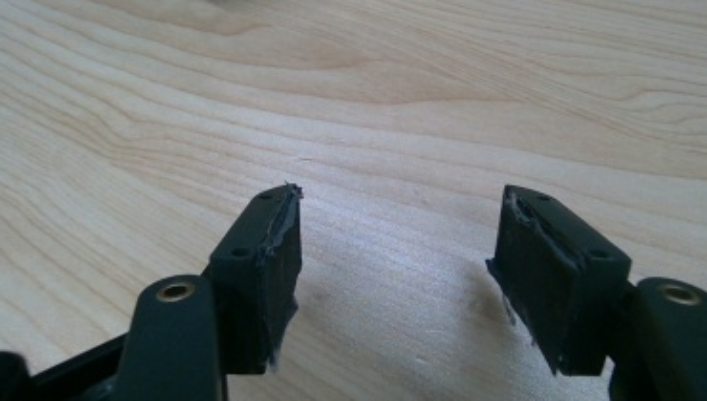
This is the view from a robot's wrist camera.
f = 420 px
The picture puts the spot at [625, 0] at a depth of 17.5 centimetres.
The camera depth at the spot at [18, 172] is 14.3 centimetres.
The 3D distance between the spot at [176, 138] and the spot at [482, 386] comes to 12.4 centimetres.
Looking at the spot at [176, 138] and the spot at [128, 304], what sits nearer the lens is the spot at [128, 304].
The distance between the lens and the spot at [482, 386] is 9.9 centimetres.
